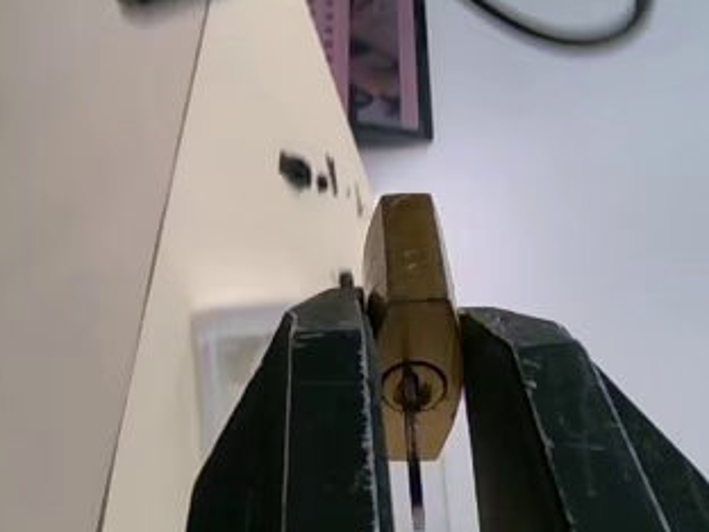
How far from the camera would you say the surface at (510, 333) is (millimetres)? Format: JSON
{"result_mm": 90}
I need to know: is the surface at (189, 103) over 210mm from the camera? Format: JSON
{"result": true}
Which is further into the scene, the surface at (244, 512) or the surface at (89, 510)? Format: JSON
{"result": "surface at (89, 510)"}
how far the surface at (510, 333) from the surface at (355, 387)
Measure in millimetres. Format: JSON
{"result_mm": 22}
